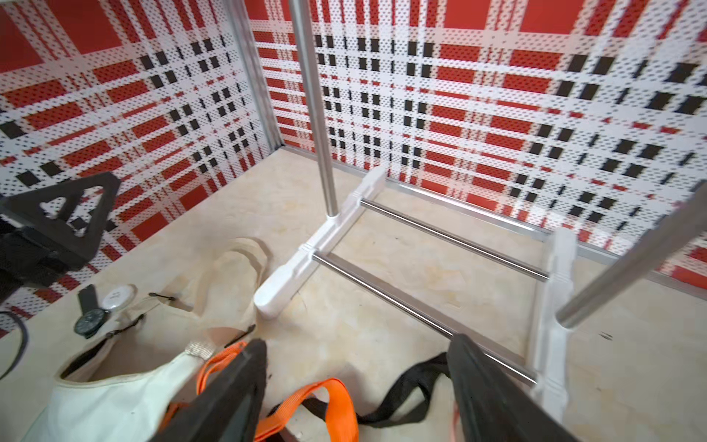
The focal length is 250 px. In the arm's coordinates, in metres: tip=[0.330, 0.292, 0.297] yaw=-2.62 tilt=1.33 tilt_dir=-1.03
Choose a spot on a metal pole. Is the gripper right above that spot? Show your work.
Metal pole: at (320, 134)
Spot straight below the gripper: below the image
Gap right in the image ~ -0.059 m
Gap up in the image ~ 0.315 m
Image right, in the arm's axes = (cos(yaw), sin(yaw)) = (cos(-2.62), sin(-2.62)) = (-0.867, -0.498)
Image up, in the arm's axes = (-sin(yaw), cos(yaw)) = (0.498, -0.867)
Move = gap right * image right + gap up * image up = -0.059 * (-0.867, -0.498) + 0.315 * (0.498, -0.867) = (0.208, -0.244) m
Target = tip + move = (0.330, 0.292) + (0.208, -0.244) = (0.538, 0.048) m
Distance to move = sqrt(0.208**2 + (-0.244)**2) = 0.321 m
Lined up (within 0.02 m)? 0.321 >= 0.02, so no
